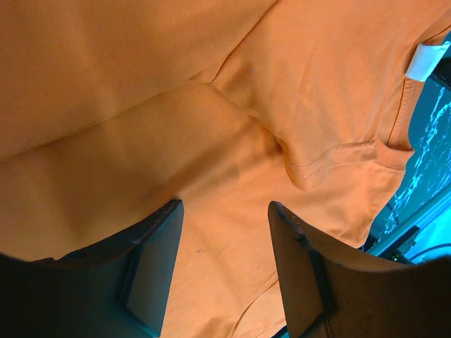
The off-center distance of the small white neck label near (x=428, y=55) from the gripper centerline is 15 cm to the right.
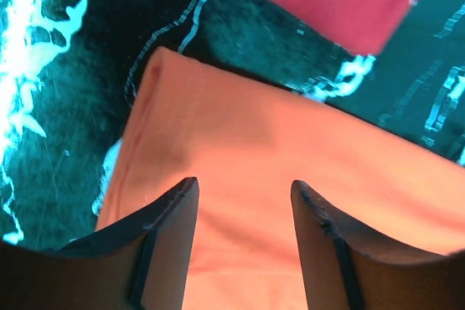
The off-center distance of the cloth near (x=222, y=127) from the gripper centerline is 1 cm to the left.
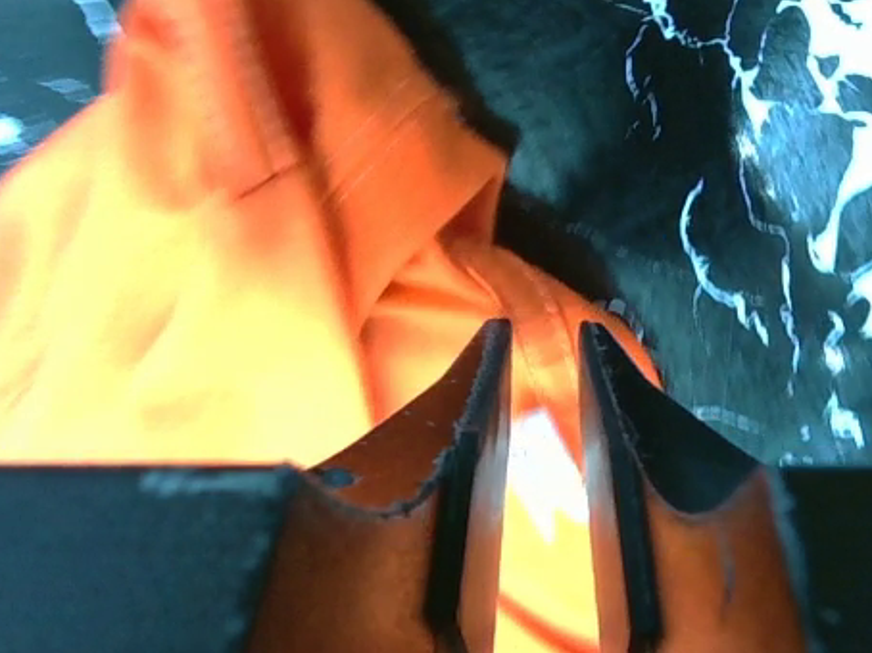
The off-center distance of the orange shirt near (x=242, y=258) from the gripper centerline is 6 cm to the left.
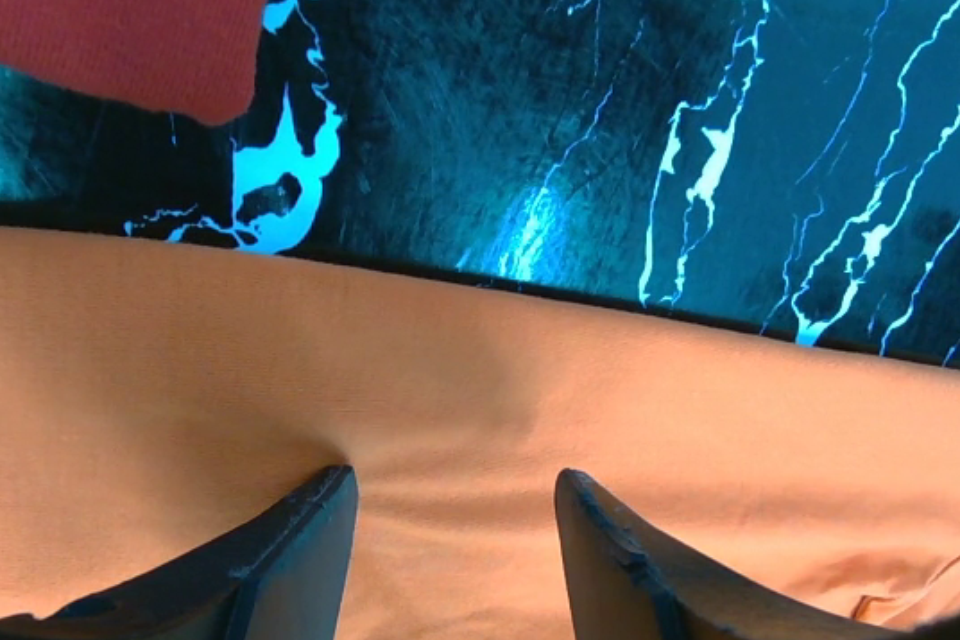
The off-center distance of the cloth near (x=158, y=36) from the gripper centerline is 3 cm to the left.
